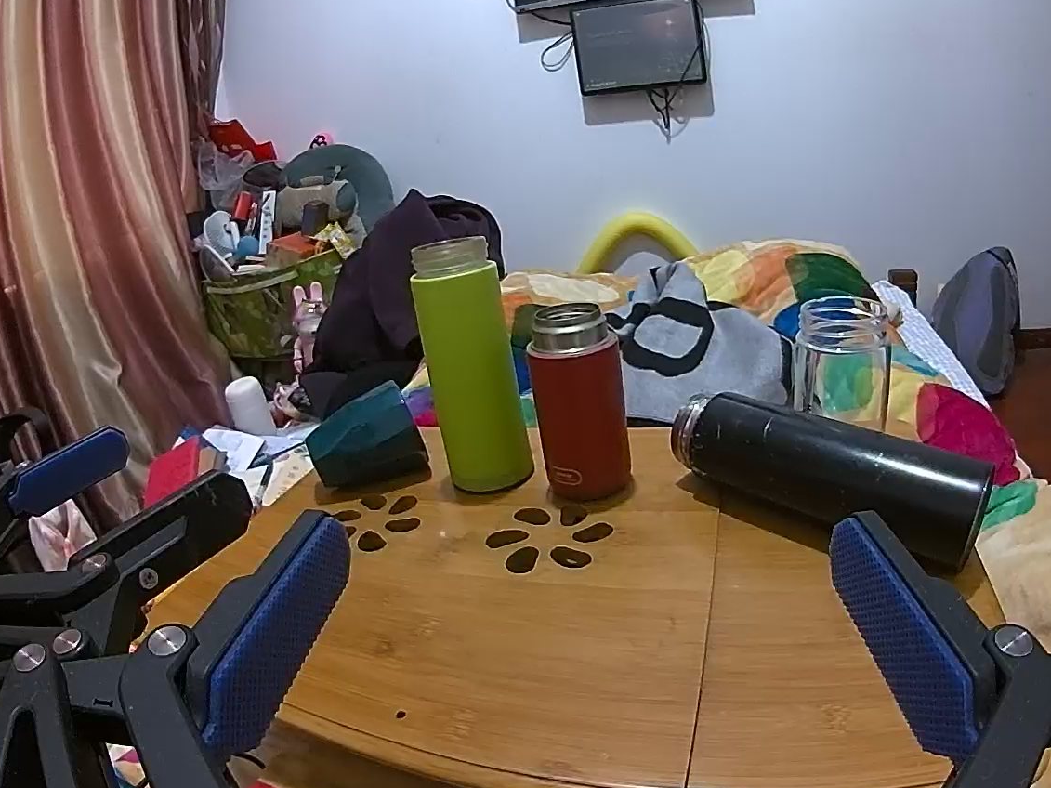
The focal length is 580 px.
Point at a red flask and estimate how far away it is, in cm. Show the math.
Pixel: (574, 347)
Endpoints: (535, 407), (623, 396)
Span in the image = √((623 - 535)² + (407 - 396)²) = 89 px
Real span ≈ 5.8 cm
Distance from the camera = focal length × real span / span in the image = 580 × 5.8 / 89 = 37.8 cm
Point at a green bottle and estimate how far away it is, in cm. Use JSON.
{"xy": [455, 283], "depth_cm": 37.1}
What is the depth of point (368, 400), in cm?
43.8
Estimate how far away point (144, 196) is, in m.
1.49
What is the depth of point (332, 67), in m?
1.85
